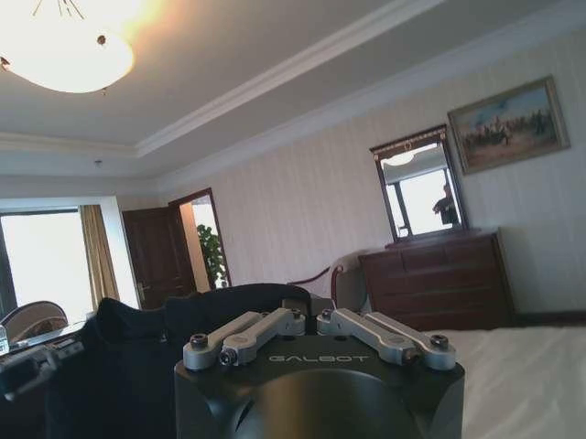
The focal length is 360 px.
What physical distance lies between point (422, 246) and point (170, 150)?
9.616 feet

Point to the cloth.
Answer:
(166, 347)

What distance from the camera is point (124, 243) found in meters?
4.761

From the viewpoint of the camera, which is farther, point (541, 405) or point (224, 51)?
point (224, 51)

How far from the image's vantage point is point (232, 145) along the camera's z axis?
15.027ft

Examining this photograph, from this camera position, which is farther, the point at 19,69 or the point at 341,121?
the point at 341,121

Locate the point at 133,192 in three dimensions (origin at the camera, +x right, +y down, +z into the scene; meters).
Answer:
(-2.183, -0.428, 5.052)

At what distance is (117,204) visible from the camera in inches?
189.48

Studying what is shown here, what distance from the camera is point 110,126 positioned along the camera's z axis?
3430 mm

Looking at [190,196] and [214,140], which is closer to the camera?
[214,140]

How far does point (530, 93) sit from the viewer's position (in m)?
2.896

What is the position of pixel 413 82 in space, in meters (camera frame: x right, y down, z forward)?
(1.189, -1.329, 3.378)

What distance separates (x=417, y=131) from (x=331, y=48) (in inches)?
47.63

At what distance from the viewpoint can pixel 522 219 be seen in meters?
3.017

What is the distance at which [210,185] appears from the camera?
195.39 inches

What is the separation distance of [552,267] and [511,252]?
31.1 cm

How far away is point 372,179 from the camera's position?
12.112 ft

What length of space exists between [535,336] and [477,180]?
2130 mm
